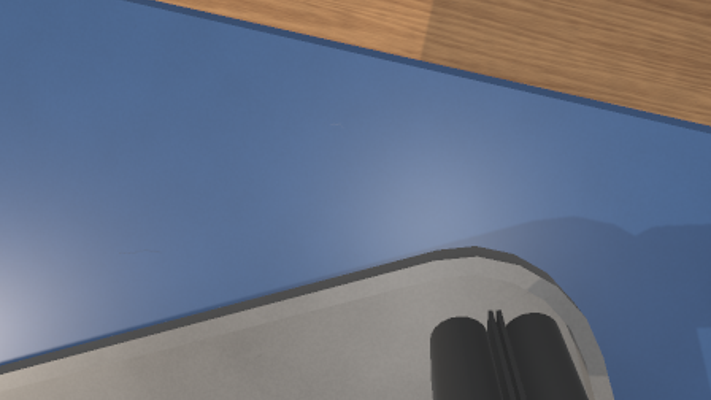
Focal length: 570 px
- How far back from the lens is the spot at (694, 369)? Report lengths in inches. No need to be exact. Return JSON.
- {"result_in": 5}
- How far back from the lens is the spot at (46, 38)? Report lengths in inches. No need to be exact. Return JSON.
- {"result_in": 6}
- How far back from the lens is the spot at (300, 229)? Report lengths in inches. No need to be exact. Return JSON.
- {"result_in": 6}
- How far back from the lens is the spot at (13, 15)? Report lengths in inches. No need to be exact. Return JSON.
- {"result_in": 6}
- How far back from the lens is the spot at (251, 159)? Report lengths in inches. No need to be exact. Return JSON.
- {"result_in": 6}
